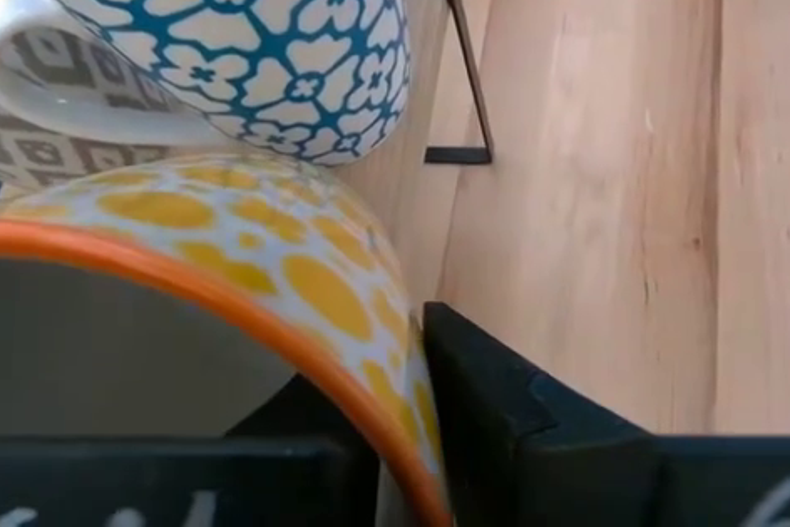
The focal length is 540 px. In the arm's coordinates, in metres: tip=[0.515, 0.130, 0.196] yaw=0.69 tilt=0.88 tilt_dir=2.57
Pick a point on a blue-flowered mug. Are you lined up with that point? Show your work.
Blue-flowered mug: pixel (261, 9)
Spot straight below the gripper: (510, 428)
Error right in the image ≈ -0.022 m
Error up in the image ≈ 0.063 m
Image right, in the arm's axes = (cos(yaw), sin(yaw)) = (cos(0.69), sin(0.69)) = (0.771, 0.637)
Image up, in the arm's axes = (-sin(yaw), cos(yaw)) = (-0.637, 0.771)
Move = error right × image right + error up × image up = -0.022 × (0.771, 0.637) + 0.063 × (-0.637, 0.771) = (-0.057, 0.035) m
Target = tip + move = (0.515, 0.130) + (-0.057, 0.035) = (0.458, 0.165) m
Length of the move = √((-0.057)² + 0.035²) = 0.067 m
Lined up (within 0.02 m)? 0.067 ≥ 0.02, so no
